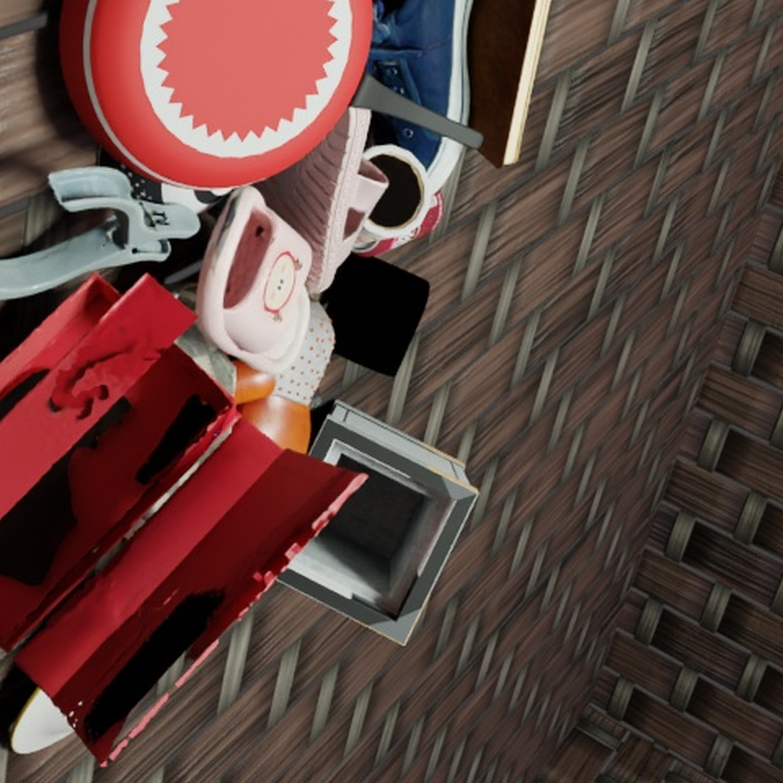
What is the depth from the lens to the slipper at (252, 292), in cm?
110.3
